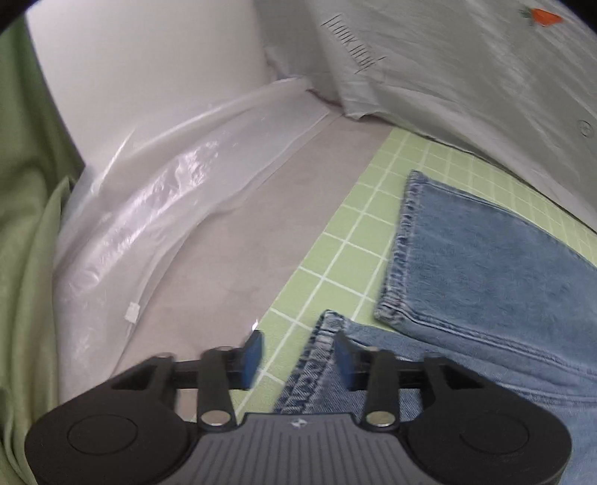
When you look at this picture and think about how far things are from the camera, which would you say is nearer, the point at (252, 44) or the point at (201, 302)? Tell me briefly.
The closer one is the point at (201, 302).
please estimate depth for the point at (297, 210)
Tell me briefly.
It's roughly 13.3 inches from the lens.
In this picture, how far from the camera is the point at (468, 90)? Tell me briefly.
I'd estimate 11.0 inches.
